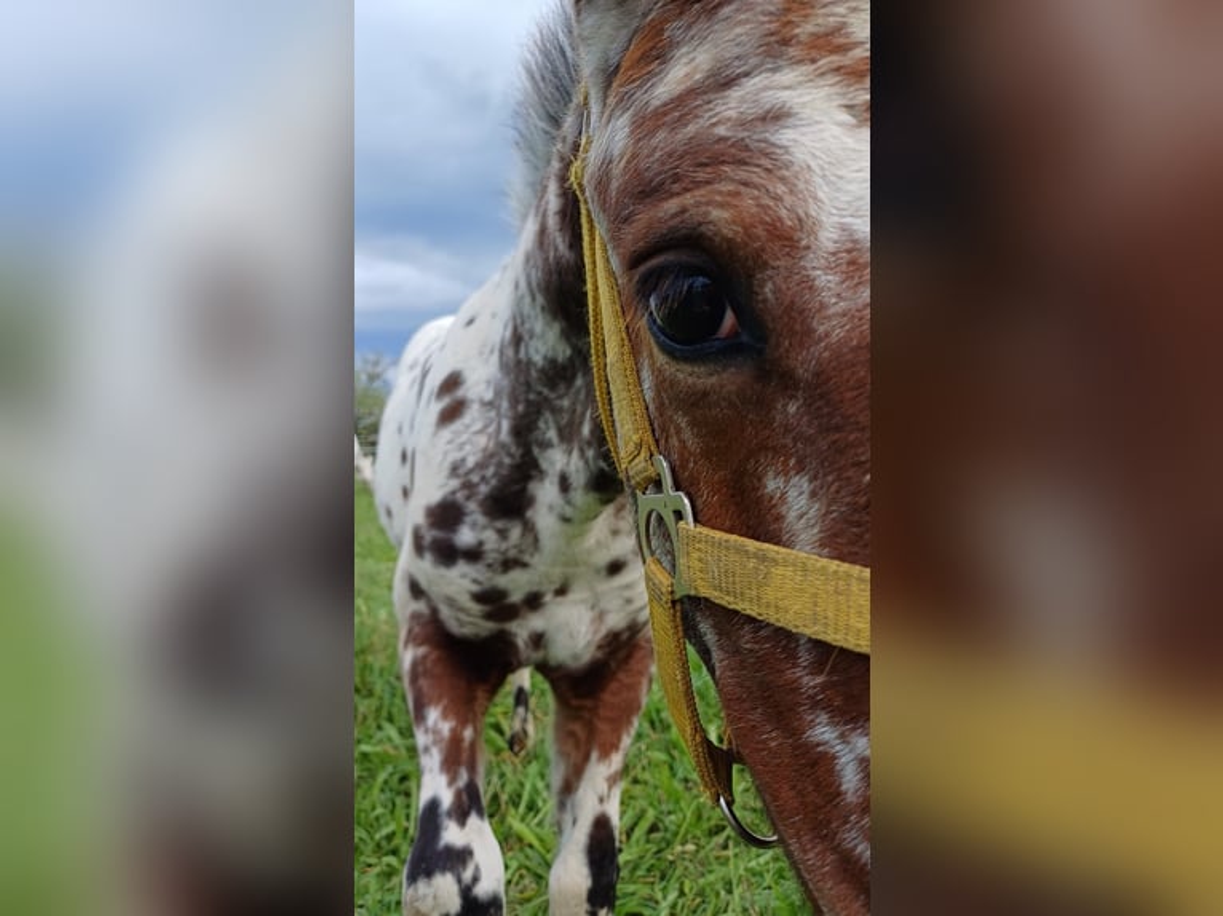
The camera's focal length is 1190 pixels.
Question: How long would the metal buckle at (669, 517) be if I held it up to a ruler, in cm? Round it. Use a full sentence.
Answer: In real life, the metal buckle at (669, 517) is about 6 centimetres long.

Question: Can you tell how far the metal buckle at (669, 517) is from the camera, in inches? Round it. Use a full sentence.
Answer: The estimated depth of the metal buckle at (669, 517) from the camera is 20 inches.

